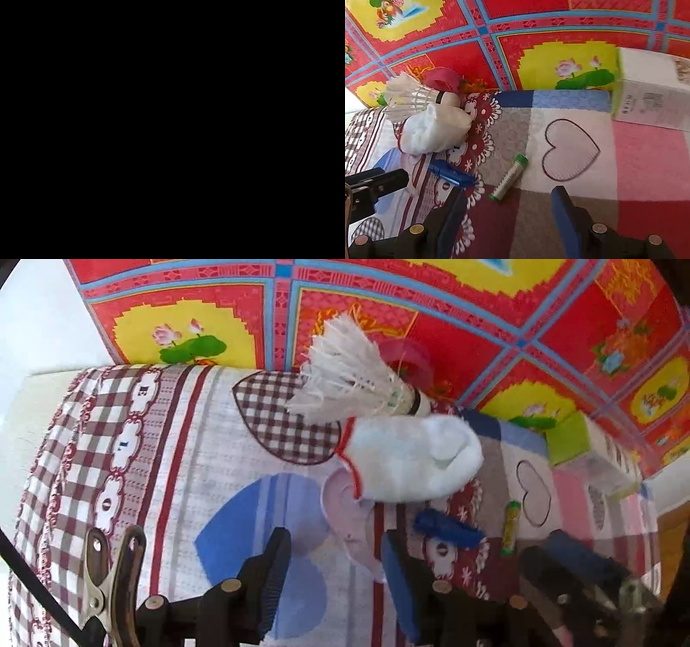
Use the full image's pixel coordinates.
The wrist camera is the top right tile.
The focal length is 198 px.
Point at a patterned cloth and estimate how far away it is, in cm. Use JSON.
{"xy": [654, 168], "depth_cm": 12.3}
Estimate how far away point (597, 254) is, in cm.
6.4
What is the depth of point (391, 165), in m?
0.205
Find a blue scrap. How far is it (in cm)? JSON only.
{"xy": [451, 175], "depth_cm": 16.5}
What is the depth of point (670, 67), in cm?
10.2
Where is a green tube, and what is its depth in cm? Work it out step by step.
Position in the image: (508, 178)
Endpoints: (494, 200), (525, 156)
Apparent span = sqrt((525 - 494)**2 + (200 - 156)**2) = 54 px
Actual span ~ 4.2 cm
Distance = focal length * actual span / apparent span = 198 * 4.2 / 54 = 15.4 cm
